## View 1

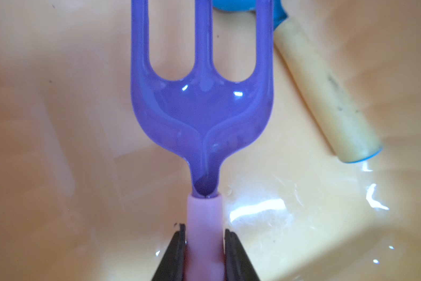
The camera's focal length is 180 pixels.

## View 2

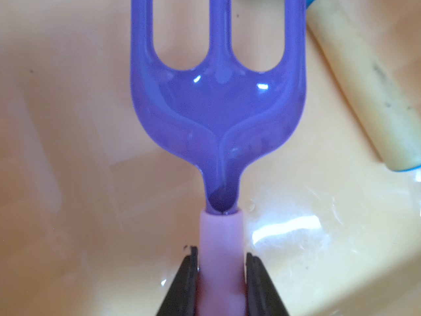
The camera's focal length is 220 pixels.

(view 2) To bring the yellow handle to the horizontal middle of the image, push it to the left.
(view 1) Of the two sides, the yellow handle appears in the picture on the right.
